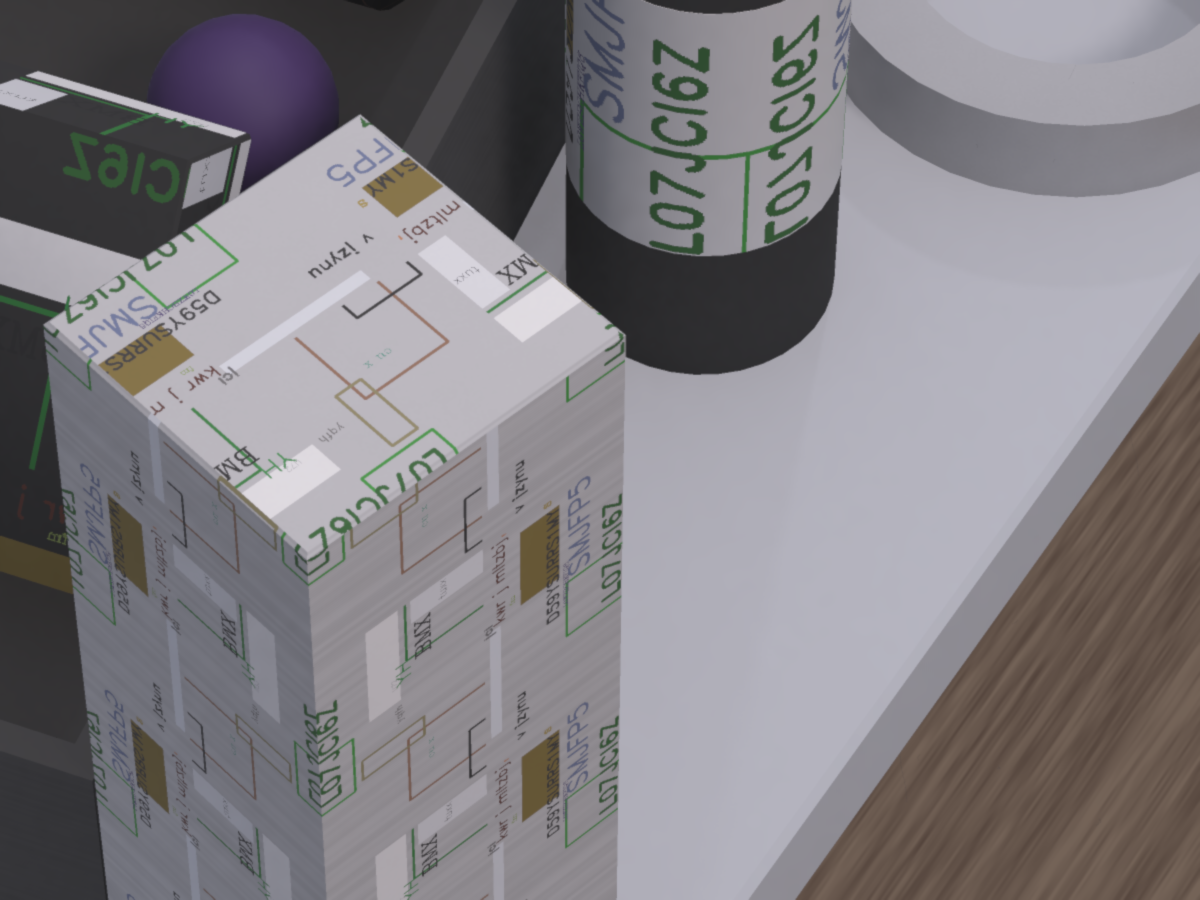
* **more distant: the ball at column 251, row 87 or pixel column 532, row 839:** the ball at column 251, row 87
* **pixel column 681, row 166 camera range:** 115 centimetres
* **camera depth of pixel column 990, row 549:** 117 centimetres
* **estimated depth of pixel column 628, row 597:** 116 centimetres
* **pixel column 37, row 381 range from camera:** 112 centimetres
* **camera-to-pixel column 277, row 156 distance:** 120 centimetres
